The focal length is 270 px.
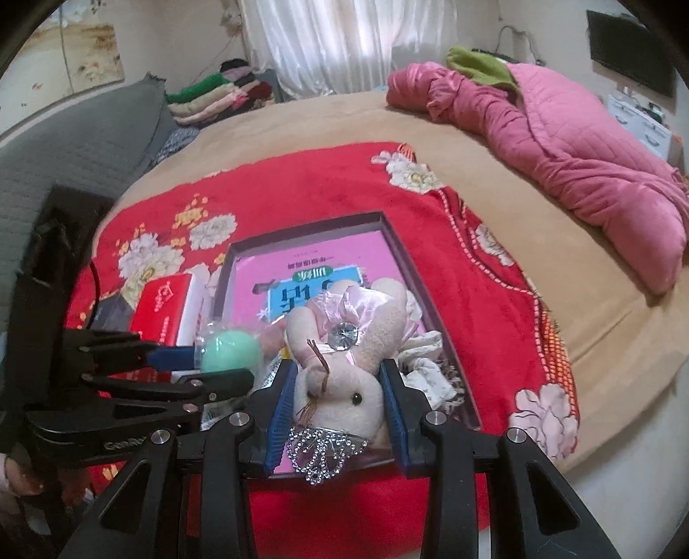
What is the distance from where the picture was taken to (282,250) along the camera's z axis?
37.8 cm

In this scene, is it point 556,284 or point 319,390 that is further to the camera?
point 556,284

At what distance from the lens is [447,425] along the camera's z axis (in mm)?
69

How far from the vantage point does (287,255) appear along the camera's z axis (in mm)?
372

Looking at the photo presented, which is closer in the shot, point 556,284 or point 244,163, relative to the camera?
point 556,284

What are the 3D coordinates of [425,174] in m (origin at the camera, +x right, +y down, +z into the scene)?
(0.162, -0.212, 0.499)

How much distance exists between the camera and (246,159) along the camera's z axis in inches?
28.74

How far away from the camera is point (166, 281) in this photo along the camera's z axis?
9.74 inches

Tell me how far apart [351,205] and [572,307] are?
14.52 inches

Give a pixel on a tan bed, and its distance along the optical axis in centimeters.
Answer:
(499, 181), 49.0 centimeters

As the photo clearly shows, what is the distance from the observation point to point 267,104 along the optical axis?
1978mm

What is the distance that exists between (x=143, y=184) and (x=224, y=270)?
98.1 centimetres

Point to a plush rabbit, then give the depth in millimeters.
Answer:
[341, 360], 108 millimeters

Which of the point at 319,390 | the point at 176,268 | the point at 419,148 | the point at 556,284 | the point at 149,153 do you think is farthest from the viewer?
the point at 149,153

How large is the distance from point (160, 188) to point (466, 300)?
0.968 m

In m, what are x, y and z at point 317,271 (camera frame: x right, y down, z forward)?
(-0.034, -0.010, 0.344)

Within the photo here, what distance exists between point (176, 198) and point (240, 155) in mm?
283

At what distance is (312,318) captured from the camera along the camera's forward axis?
139 mm

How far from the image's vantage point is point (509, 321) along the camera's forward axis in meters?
0.256
